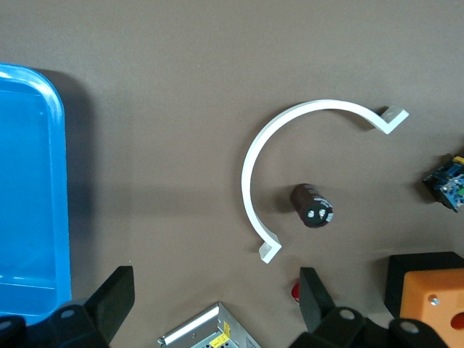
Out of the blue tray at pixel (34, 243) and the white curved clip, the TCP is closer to the white curved clip.
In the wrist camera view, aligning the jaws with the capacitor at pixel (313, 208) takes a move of 8.2 cm to the right and 2.6 cm up.
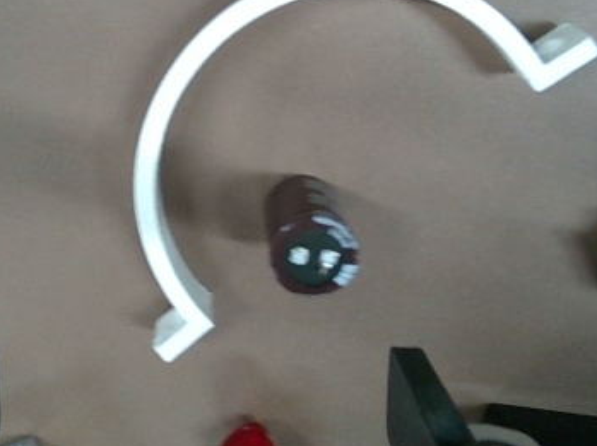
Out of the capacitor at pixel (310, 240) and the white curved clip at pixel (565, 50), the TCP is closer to the capacitor.
